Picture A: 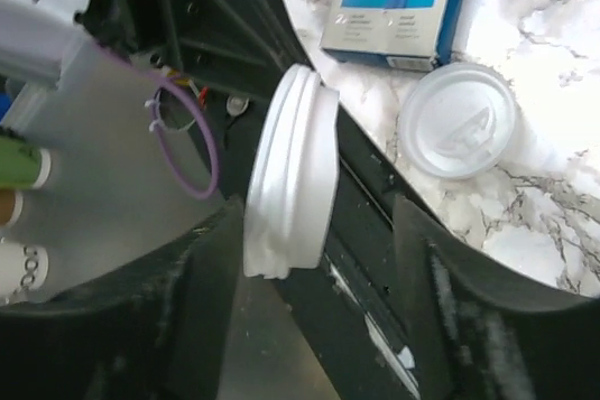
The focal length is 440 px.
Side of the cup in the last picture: left.
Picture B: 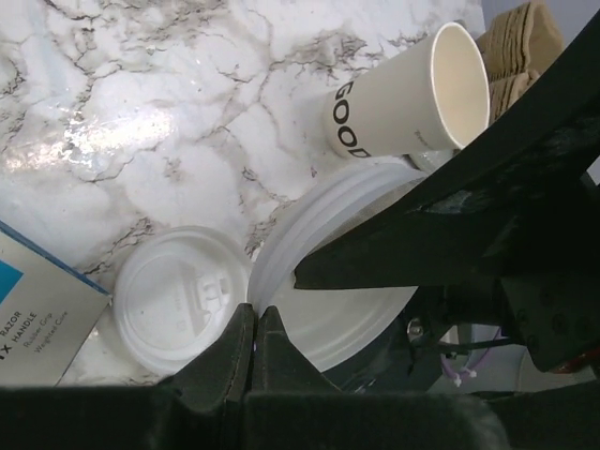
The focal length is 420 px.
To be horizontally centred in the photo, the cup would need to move left.
